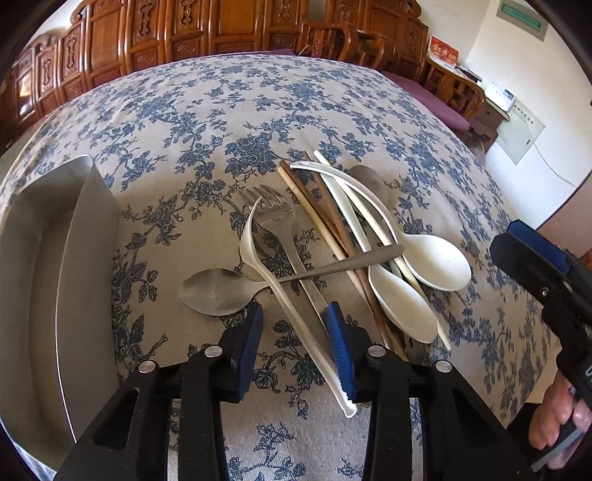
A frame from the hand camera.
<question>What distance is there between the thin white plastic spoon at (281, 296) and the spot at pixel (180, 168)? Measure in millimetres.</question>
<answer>145 millimetres</answer>
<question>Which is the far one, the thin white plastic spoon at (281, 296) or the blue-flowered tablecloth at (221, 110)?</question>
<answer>the blue-flowered tablecloth</answer>
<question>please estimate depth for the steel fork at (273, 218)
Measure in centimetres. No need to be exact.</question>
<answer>16 centimetres</answer>
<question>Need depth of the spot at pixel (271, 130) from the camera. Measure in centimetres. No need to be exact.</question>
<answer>22 centimetres</answer>
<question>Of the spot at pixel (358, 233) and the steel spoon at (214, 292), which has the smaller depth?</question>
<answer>the steel spoon at (214, 292)</answer>
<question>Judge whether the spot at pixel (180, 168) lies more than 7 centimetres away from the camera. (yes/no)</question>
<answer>yes</answer>
